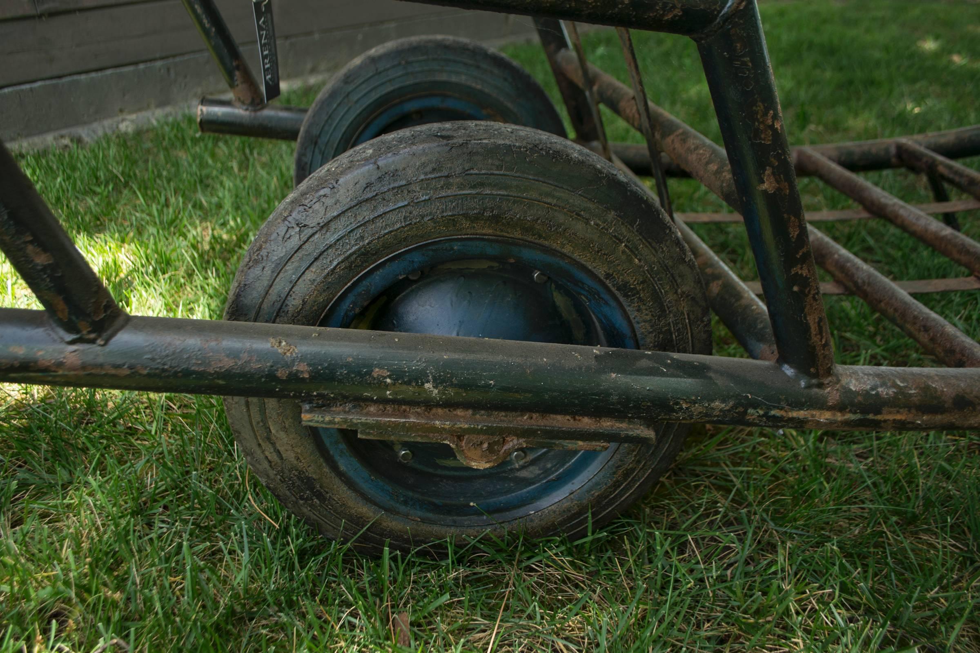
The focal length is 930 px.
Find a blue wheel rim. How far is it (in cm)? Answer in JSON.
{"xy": [436, 463], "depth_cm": 84.0}
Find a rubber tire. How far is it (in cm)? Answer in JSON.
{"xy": [441, 207], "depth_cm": 71.3}
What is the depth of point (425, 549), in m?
0.82
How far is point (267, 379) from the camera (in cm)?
67.5
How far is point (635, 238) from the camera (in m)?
0.73
